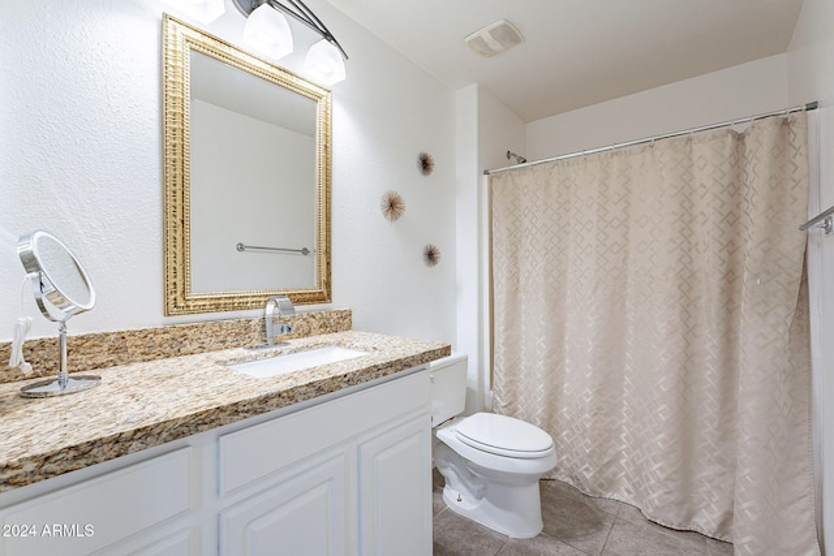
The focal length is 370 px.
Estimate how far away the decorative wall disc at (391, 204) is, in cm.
186.6
